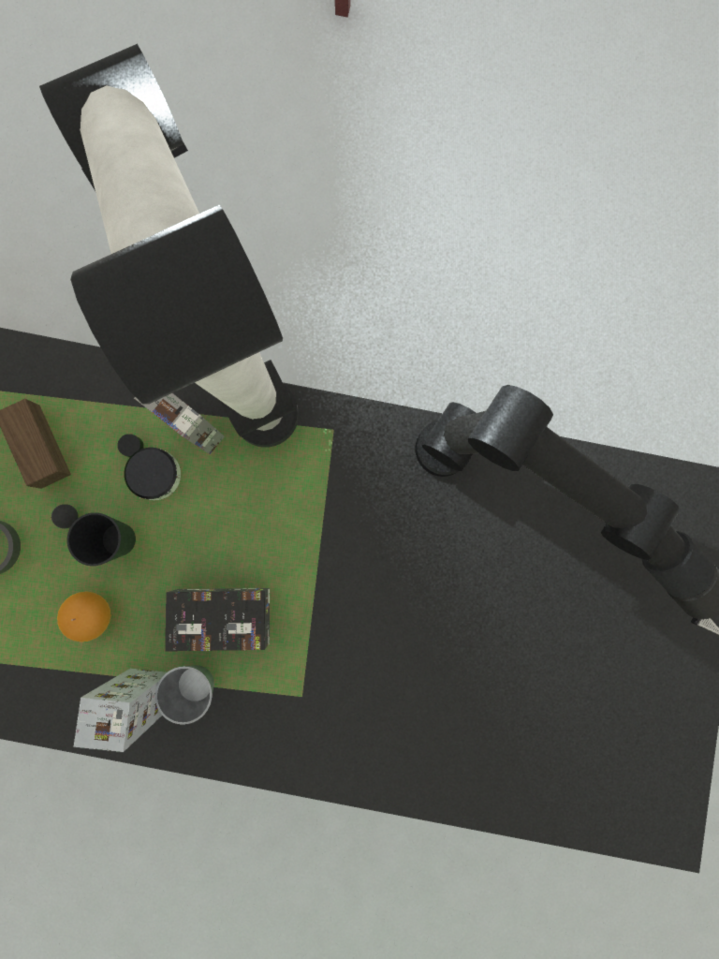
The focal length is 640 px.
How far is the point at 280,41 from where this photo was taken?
201.2cm

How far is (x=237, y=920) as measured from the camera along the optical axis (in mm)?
1757

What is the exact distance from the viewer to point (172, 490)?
41.47 inches

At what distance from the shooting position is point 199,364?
36.8cm

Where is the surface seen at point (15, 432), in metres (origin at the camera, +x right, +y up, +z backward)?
(-0.548, 0.075, -1.021)

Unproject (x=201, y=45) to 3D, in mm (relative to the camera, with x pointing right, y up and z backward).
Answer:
(-493, 1357, -2005)

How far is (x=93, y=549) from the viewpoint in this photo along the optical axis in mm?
1015

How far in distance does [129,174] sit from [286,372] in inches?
58.41

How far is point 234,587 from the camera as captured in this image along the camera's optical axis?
3.467ft

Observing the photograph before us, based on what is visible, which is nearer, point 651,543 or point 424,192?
point 651,543

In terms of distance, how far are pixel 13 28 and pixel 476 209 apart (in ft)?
5.072

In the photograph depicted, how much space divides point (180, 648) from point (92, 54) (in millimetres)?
1956

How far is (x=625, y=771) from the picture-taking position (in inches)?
41.04

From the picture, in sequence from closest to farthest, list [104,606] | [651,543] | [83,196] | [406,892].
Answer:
[651,543]
[104,606]
[406,892]
[83,196]

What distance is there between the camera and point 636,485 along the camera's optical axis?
859mm

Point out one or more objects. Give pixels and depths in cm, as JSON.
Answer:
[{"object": "cup", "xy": [184, 694], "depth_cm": 103.5}]

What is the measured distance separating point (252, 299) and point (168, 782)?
5.850ft

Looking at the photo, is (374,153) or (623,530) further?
(374,153)
